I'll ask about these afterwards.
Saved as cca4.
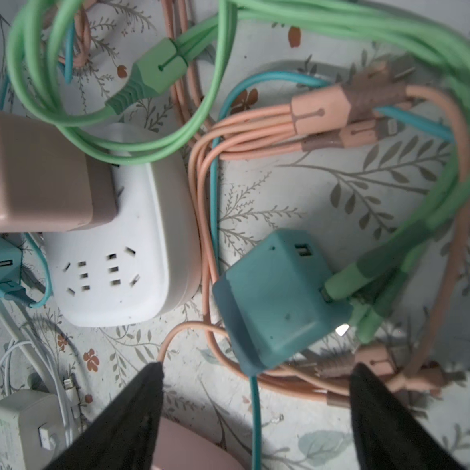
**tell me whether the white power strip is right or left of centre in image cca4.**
Left

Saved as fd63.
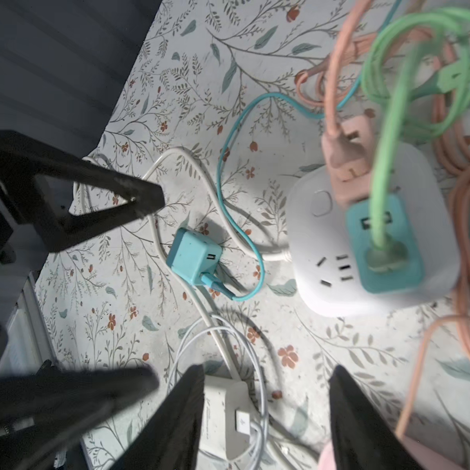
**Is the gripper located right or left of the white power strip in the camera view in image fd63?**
Left

